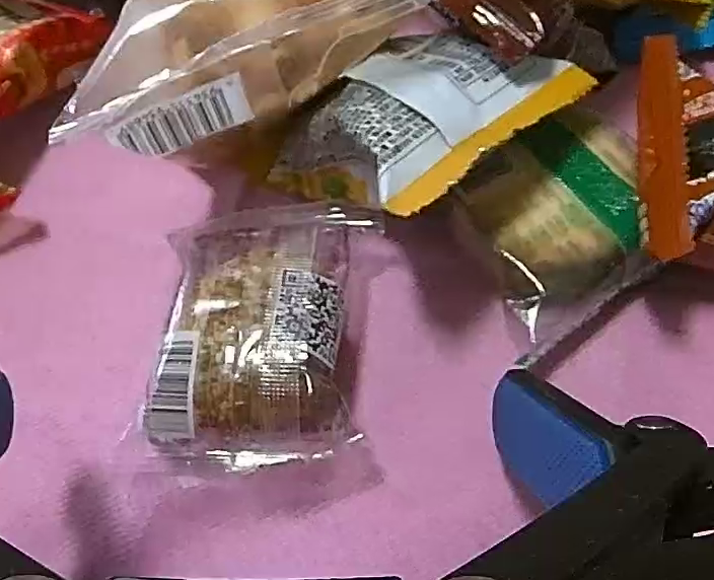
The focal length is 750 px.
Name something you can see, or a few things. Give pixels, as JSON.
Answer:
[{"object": "clear-wrapped grain bar", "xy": [255, 334]}]

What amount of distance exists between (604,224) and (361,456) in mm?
80

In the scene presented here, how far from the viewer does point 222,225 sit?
19.5cm

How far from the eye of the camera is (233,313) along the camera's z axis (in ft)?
0.55

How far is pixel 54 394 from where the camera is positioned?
0.19 m

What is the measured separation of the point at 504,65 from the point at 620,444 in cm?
11.6

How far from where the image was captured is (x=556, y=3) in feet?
0.60

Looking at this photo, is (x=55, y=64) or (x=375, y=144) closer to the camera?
(x=375, y=144)

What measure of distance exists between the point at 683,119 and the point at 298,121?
0.330ft

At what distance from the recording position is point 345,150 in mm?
181

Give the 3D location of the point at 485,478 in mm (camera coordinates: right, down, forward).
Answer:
(30, 43, 170)

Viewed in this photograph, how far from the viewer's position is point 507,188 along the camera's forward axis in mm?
186

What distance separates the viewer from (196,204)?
0.22m

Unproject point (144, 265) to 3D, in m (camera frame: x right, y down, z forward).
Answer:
(-0.060, -0.007, 0.210)

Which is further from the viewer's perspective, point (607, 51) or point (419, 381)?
point (607, 51)

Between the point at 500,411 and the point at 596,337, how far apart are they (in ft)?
0.19

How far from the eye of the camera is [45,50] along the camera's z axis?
229 millimetres

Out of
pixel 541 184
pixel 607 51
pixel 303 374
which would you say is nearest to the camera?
pixel 303 374
